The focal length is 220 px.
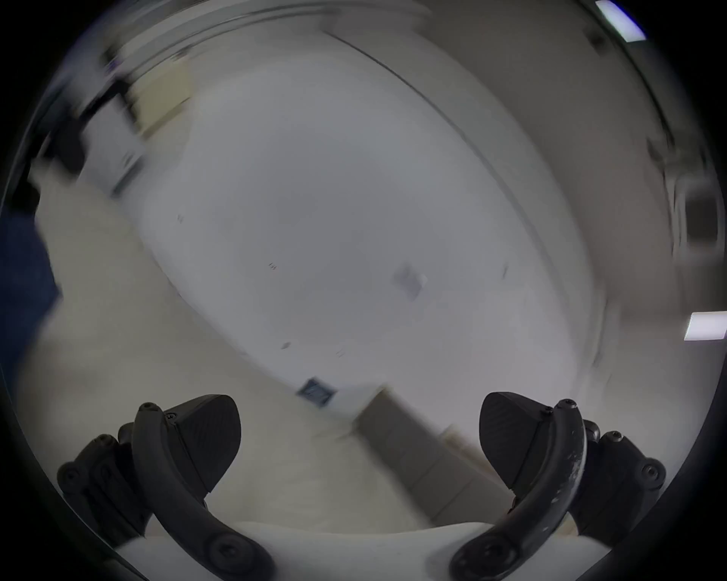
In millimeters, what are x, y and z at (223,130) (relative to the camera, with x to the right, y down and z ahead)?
(-936, -1077, 965)

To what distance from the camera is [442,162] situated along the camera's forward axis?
149.9cm

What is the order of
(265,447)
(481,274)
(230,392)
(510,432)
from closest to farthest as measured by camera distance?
(510,432) < (265,447) < (230,392) < (481,274)

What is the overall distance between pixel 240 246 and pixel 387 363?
1104mm

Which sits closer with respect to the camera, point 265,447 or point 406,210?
point 265,447

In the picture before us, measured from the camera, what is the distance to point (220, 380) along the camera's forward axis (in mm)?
564

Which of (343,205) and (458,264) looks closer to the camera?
(343,205)

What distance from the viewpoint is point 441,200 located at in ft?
4.828

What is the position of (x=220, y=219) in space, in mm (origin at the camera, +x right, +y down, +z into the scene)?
(-805, -401, 990)

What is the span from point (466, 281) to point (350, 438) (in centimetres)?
132.2

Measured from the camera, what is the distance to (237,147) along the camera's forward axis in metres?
1.008

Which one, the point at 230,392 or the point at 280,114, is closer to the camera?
the point at 230,392

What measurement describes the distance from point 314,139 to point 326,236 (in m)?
0.699

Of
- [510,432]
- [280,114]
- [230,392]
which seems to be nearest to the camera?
[510,432]

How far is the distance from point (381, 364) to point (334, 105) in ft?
6.176

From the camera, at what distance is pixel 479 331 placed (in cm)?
155.0

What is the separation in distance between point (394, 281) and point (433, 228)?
49.9cm

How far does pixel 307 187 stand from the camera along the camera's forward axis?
1.160 metres

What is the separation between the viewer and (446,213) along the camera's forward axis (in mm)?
1481

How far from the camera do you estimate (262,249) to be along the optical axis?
1073mm

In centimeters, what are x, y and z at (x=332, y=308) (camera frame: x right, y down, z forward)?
(-17.4, 9.8, 119.1)

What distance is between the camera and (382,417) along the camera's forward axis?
0.964 m

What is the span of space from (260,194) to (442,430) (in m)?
2.103
